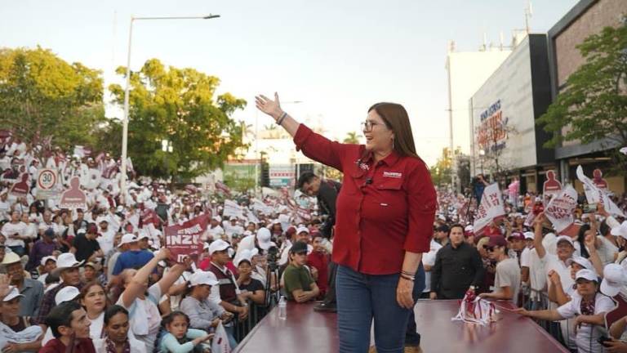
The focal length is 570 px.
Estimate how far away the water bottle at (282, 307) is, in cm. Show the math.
Edges: (282, 295), (282, 320)
True span ≈ 27.5 cm
Span in the image = 320 - 295 = 25 px
Depth = focal length * true span / span in the image = 570 * 27.5 / 25 = 627.0 cm
